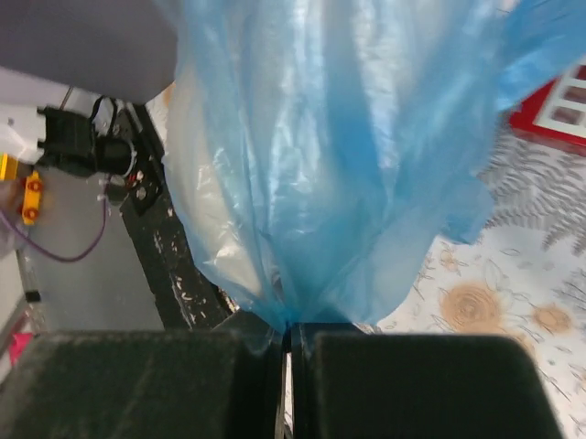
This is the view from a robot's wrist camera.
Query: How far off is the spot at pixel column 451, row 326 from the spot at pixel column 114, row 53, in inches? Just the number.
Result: 20.0
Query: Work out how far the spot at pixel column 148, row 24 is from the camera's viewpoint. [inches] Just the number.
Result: 17.2
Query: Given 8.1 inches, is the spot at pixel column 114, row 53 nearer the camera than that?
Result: No.
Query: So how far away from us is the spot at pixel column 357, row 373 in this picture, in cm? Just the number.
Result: 3.2
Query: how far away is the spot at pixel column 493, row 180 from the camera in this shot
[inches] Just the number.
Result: 11.5
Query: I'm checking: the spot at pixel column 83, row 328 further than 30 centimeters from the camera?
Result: Yes.
